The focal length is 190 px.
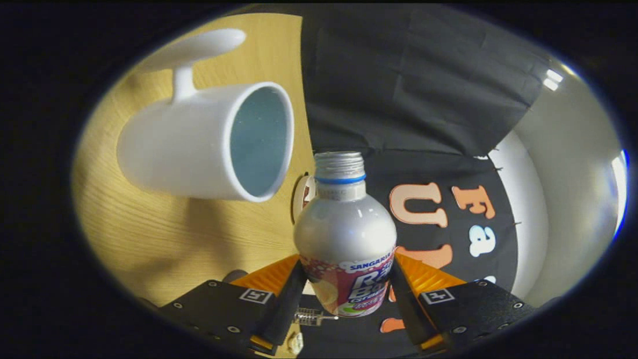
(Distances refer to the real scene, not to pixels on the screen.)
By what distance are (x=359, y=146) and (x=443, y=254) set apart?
77.1cm

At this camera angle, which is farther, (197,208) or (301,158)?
(301,158)

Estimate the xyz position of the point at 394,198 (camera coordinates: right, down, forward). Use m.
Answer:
(0.384, 0.113, 0.912)

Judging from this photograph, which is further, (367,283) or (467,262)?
(467,262)

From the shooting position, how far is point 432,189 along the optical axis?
909 millimetres

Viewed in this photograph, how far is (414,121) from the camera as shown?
2.555ft

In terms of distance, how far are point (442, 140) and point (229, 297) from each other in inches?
43.82

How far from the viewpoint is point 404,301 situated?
8.0 cm

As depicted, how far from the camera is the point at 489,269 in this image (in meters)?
0.588

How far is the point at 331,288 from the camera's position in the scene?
102 mm

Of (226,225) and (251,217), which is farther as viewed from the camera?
(251,217)

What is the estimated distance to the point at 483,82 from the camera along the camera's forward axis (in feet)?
1.587

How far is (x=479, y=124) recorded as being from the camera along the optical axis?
69.8 centimetres

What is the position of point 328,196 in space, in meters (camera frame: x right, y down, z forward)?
(0.005, 0.010, 0.101)

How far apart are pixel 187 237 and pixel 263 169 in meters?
0.120

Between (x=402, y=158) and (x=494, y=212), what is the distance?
2.338ft

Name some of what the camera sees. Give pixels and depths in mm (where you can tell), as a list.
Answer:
- light wood-grain desk (158, 245)
- silver bottle (347, 233): 91 mm
- white cup (205, 140)
- pale grey wall (576, 193)

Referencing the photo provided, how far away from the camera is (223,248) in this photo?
20.4cm
